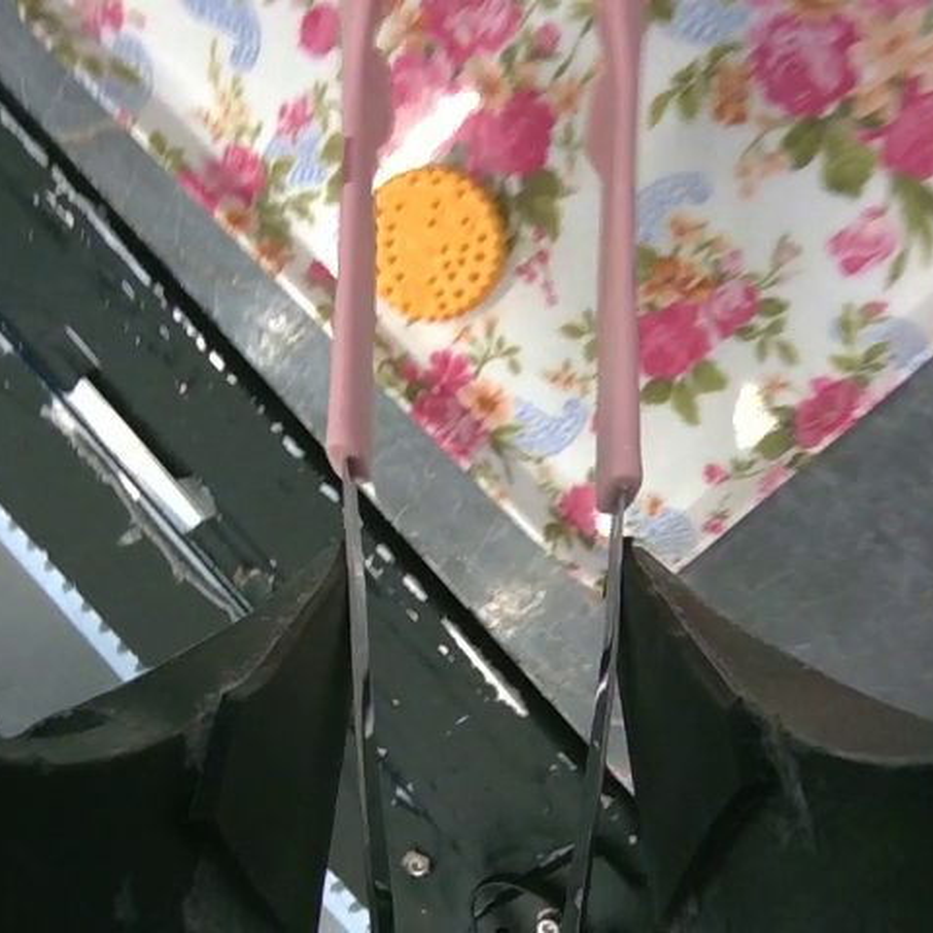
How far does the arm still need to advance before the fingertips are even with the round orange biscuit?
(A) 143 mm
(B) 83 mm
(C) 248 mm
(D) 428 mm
(A)
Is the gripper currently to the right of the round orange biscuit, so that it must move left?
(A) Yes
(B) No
(A)
